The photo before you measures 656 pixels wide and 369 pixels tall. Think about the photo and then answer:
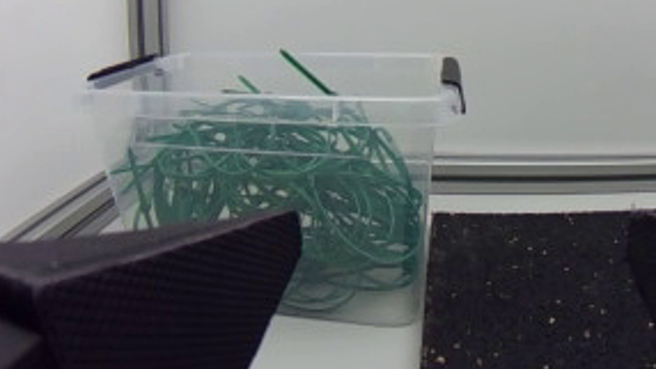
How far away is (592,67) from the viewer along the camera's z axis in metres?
0.553

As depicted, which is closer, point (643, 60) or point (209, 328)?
point (209, 328)

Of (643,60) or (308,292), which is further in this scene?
(643,60)

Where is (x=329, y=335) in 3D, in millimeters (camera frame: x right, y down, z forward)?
(-3, 111, 374)

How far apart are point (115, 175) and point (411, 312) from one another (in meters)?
0.243

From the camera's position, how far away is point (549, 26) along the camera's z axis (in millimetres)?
549

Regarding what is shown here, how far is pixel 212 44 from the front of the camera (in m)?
0.657

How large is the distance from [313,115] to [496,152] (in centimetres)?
38.0

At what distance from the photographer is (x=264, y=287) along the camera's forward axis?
0.101m

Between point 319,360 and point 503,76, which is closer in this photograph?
point 319,360

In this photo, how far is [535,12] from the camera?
547 mm

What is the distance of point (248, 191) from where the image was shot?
351 millimetres

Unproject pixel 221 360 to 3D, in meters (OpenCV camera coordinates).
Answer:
(-0.020, 0.031, 0.088)

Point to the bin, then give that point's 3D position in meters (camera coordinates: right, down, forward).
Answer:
[278,170], at (-0.032, -0.008, 0.336)

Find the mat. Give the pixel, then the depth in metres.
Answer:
(530,331), 0.333 metres

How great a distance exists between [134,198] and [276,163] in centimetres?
13.0

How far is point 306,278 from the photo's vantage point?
375 millimetres

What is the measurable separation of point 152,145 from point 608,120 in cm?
52.0

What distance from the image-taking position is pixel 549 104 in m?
0.583
